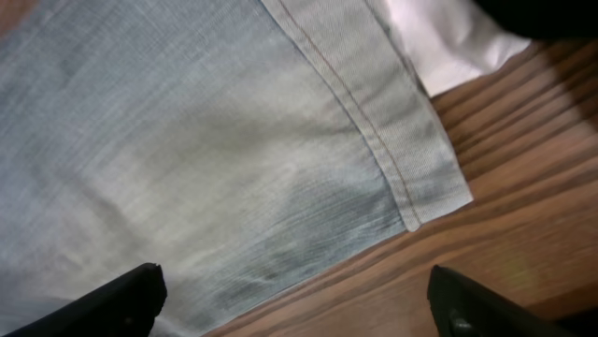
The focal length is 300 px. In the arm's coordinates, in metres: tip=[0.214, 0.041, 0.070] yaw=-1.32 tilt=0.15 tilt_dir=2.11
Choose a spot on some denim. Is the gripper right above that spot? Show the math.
Denim: at (225, 145)
Where the gripper would land: (318, 162)
Error right in the picture ≈ -0.053 m
Error up in the picture ≈ 0.006 m
Picture right, in the arm's axes = (cos(yaw), sin(yaw)) = (cos(-1.32), sin(-1.32)) = (0.248, -0.969)
Picture up, in the arm's axes = (-sin(yaw), cos(yaw)) = (0.969, 0.248)
Move = error right · picture right + error up · picture up = -0.053 · (0.248, -0.969) + 0.006 · (0.969, 0.248) = (-0.007, 0.053) m
New position = tip + move = (0.214, 0.041) + (-0.007, 0.053) = (0.207, 0.094) m
Distance to move = √((-0.007)² + 0.053²) = 0.053 m
Lined up (within 0.02 m)? 0.053 ≥ 0.02, so no
